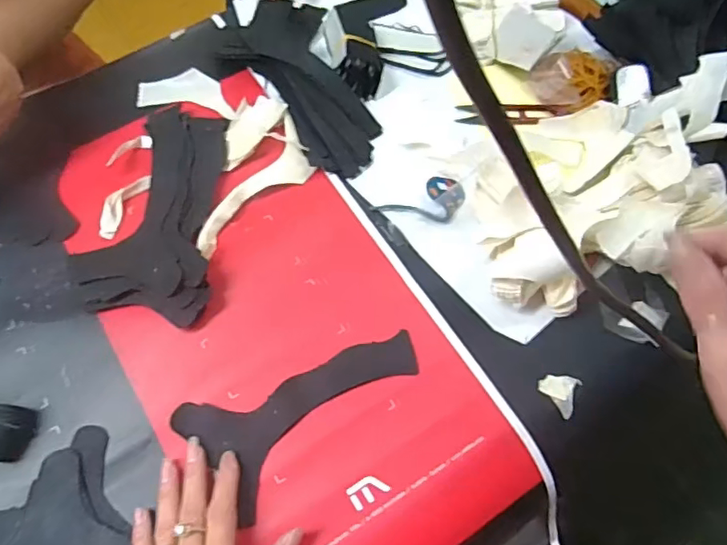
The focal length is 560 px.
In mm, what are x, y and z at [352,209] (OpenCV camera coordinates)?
(-10, -55, 487)

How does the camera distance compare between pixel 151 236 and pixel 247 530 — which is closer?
pixel 247 530

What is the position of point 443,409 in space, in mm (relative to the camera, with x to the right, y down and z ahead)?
(59, 102, 417)

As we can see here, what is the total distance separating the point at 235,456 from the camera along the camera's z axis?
395 mm

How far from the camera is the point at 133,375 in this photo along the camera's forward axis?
1.390 ft

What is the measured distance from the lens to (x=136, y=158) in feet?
1.635

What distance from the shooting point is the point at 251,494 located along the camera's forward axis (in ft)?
1.294

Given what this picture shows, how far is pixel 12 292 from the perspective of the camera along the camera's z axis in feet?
1.472

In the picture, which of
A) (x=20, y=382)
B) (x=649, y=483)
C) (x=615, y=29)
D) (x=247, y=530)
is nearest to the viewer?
(x=247, y=530)

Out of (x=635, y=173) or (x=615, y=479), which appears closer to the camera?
(x=635, y=173)

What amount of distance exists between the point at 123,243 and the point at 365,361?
224mm

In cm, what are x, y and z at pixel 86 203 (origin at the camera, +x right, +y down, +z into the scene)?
(-23.9, -6.0, 47.8)

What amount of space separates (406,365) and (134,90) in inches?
14.31

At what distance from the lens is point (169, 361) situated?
429mm

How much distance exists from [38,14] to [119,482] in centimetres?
42.5

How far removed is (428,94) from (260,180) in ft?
0.596

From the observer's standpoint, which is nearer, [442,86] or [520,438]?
[520,438]

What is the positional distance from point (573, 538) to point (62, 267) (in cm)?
107.9

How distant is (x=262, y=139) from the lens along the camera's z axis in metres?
0.500

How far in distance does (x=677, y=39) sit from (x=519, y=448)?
377 millimetres

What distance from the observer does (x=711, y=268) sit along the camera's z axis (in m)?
0.275

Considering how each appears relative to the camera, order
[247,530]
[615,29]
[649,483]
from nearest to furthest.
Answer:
[247,530], [615,29], [649,483]

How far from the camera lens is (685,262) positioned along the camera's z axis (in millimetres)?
280
